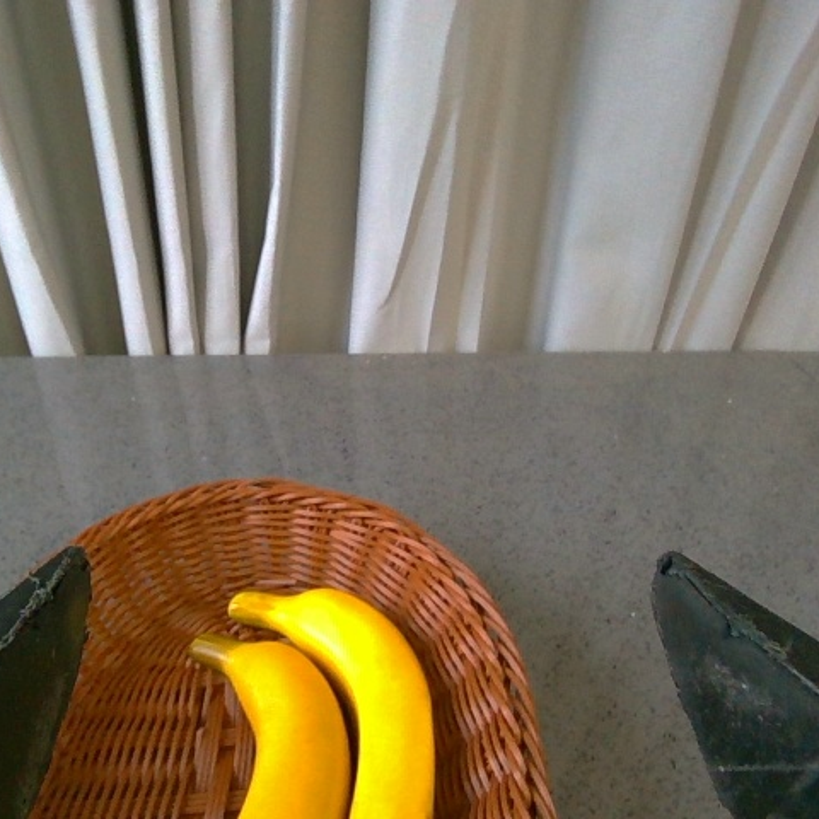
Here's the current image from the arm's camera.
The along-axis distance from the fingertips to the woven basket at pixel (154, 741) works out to 0.12 m.
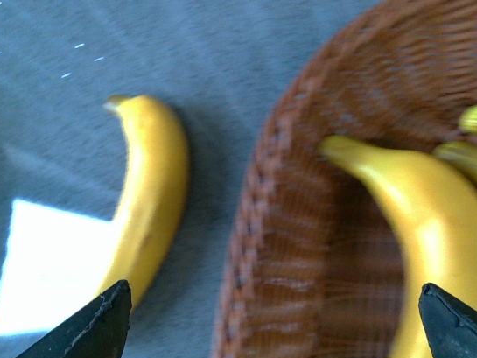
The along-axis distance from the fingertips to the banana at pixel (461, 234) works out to 0.05 m.
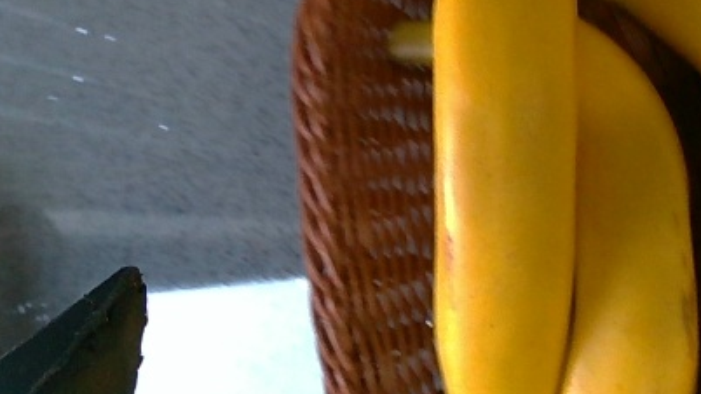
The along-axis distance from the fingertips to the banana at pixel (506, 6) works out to 0.08 m.
